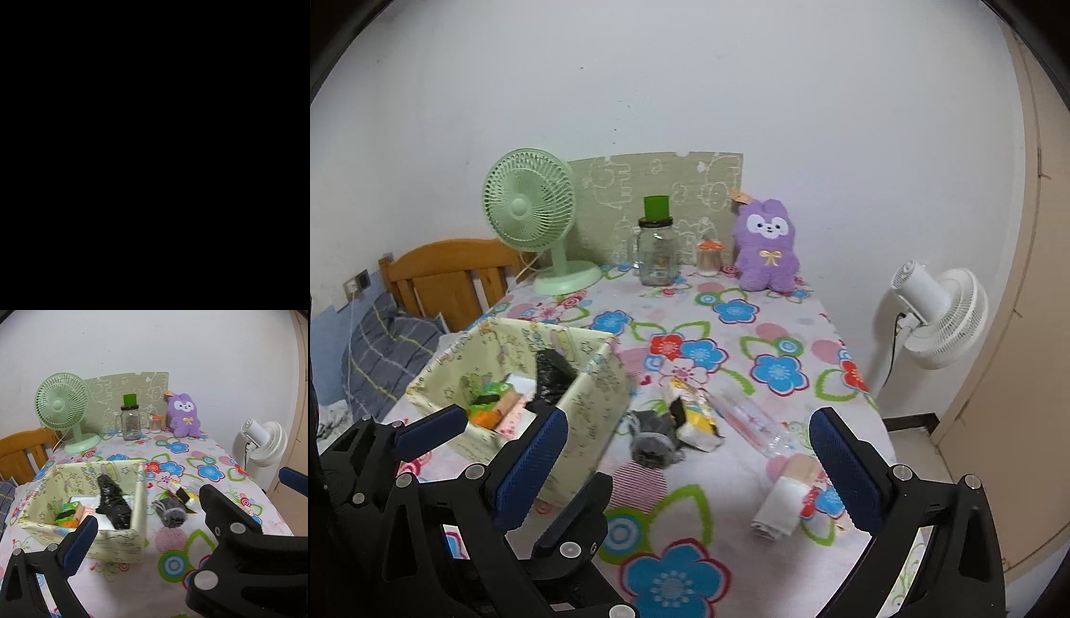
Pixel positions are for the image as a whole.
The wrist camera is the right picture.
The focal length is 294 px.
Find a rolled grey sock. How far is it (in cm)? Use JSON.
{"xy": [649, 441], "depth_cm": 24.8}
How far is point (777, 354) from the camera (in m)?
0.413
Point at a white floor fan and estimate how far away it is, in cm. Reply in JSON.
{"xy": [937, 314], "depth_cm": 52.0}
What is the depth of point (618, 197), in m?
0.661
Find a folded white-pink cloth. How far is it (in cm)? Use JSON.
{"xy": [783, 499], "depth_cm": 20.9}
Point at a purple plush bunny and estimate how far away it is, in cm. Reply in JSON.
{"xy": [767, 250], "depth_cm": 57.0}
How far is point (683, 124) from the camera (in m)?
0.555
